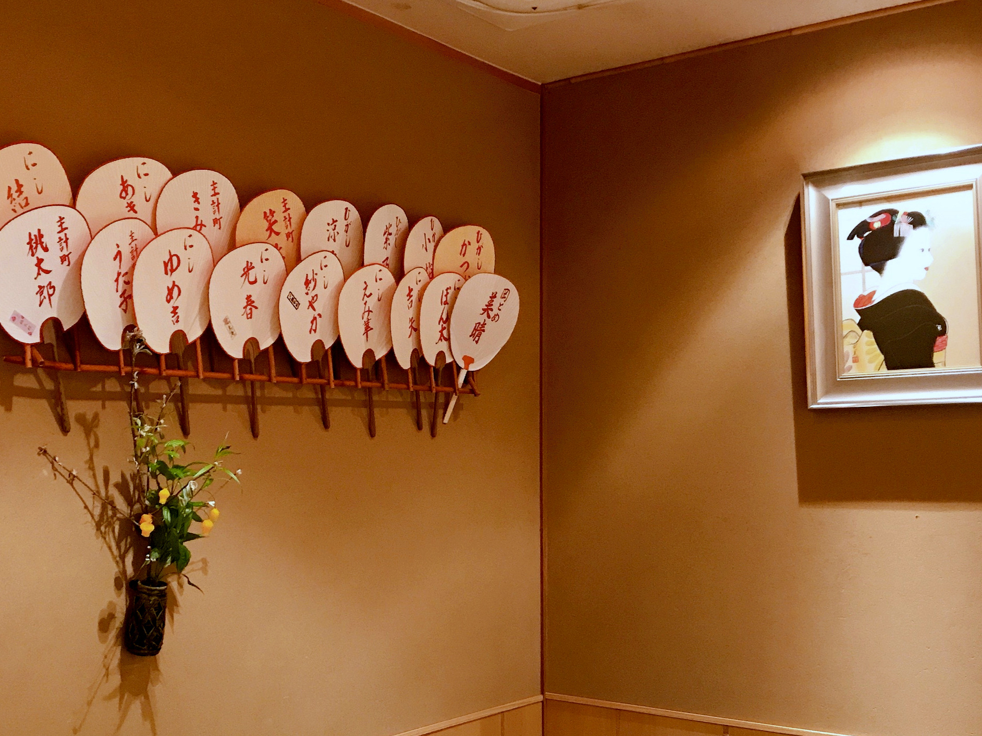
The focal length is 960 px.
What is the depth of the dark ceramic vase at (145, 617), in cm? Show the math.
Edges: (145, 582), (140, 655)
Actual size ≈ 14.5 cm
Size in pixels = √((145 − 140)² + (655 − 582)²) = 73 px
Depth = focal length × actual size ÷ size in pixels = 960 × 14.5 ÷ 73 = 190.7 cm
